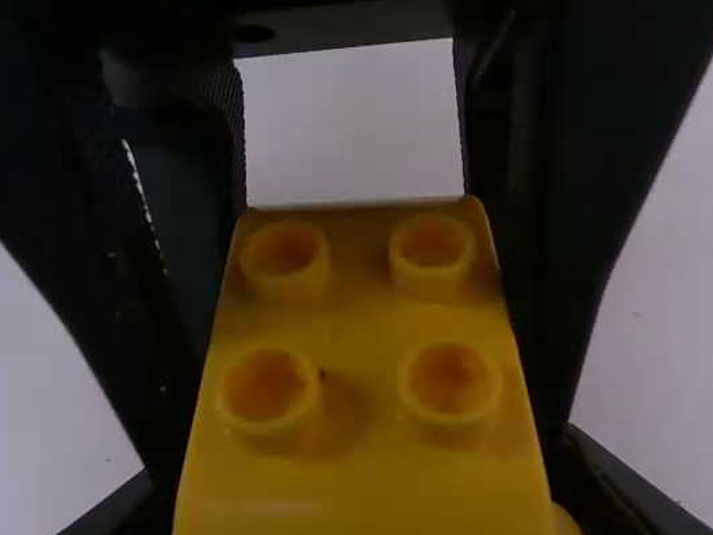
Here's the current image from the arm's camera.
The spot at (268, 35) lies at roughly 9 cm from the camera.
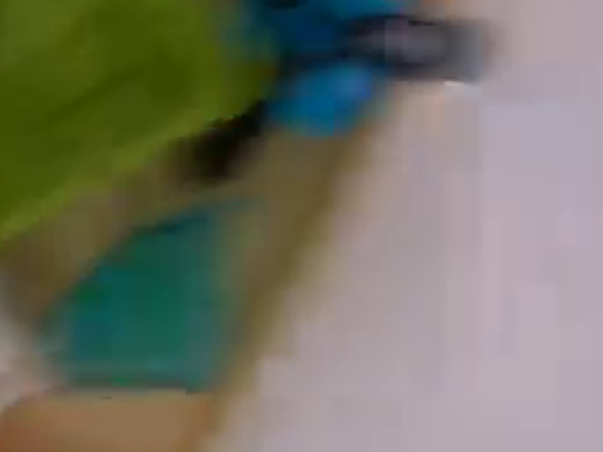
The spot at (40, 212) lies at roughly 15 cm from the camera.
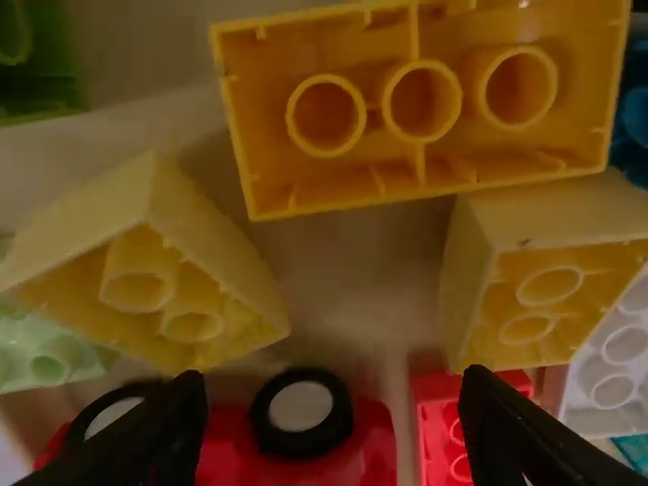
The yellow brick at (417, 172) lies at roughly 8 cm from the camera.
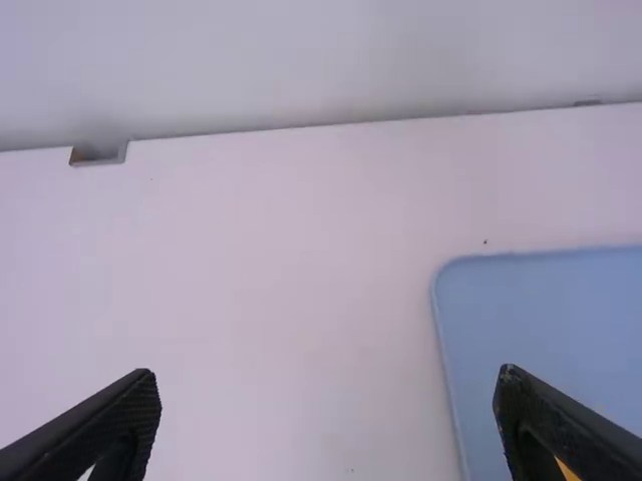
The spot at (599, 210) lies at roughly 39 cm from the camera.
